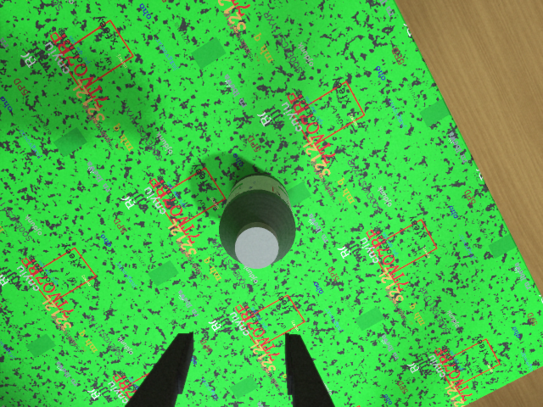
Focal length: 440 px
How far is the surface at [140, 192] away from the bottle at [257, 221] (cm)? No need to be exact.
About 17 cm
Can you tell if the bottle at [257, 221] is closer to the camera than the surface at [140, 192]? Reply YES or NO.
YES
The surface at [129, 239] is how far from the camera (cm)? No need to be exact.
About 44 cm
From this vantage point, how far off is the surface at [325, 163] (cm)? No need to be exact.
About 43 cm
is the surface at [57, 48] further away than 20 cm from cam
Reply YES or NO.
YES
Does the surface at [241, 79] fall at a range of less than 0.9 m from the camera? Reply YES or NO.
YES
